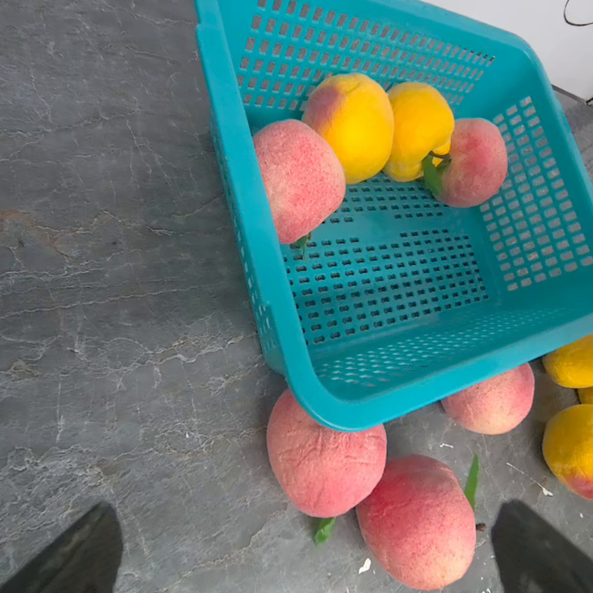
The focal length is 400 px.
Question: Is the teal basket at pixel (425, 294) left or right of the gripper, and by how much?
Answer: 11.3 cm right, approximately.

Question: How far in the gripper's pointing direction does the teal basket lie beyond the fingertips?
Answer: 27.1 cm in the pointing direction.

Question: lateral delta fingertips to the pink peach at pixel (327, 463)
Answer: Roughly 1.2 cm right for the pink peach at pixel (327, 463).

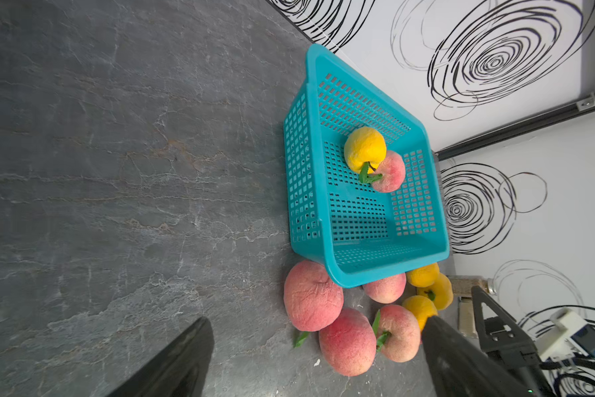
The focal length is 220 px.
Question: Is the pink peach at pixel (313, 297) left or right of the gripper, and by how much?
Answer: 0.4 cm left, approximately.

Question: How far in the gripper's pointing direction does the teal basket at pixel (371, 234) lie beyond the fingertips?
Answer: 30.5 cm in the pointing direction.

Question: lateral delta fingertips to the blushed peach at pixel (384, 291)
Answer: Roughly 10.6 cm right for the blushed peach at pixel (384, 291).

